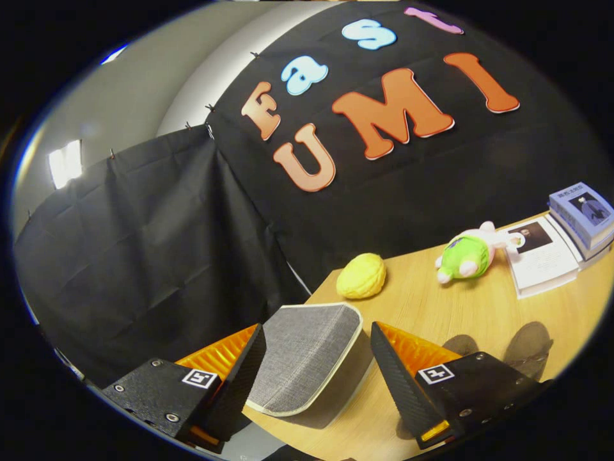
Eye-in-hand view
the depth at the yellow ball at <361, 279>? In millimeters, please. Roughly 580 millimeters.
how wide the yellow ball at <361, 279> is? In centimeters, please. About 13.9 centimeters, judging by the image.
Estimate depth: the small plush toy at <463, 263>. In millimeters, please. Estimated at 364 millimeters.
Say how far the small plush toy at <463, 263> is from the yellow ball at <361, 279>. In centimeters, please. They're about 29.3 centimeters apart.
